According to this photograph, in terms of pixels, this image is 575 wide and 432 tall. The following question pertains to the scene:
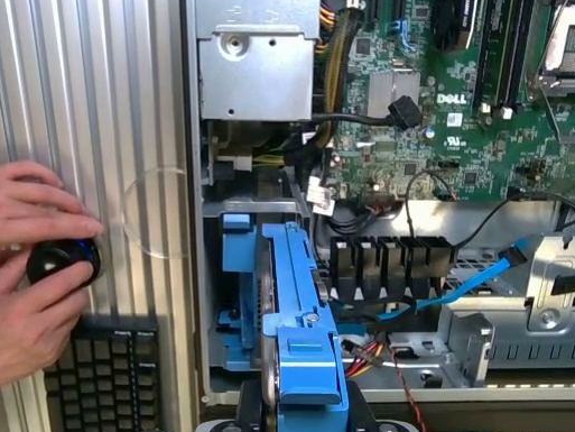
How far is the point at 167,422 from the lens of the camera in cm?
50.6

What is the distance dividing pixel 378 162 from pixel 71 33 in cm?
30.3

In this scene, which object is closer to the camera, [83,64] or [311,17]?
[311,17]

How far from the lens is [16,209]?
362 mm

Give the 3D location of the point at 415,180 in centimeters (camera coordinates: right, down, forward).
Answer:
(12.0, -3.4, 42.4)

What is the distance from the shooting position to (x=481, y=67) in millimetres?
395

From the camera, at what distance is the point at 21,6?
38.2 cm

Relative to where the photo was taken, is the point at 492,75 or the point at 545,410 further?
the point at 492,75

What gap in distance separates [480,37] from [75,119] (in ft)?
1.224

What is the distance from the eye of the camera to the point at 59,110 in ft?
1.336

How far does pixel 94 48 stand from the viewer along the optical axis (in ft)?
1.296

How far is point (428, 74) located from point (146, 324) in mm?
376

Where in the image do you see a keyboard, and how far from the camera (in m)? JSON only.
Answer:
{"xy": [110, 386], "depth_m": 0.451}

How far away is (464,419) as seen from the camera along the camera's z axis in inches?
12.44

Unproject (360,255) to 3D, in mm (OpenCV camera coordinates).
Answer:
(59, 32, 363)

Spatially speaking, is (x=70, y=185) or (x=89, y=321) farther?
(x=89, y=321)

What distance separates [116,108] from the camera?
0.410m

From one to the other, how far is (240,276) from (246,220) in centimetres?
5.8
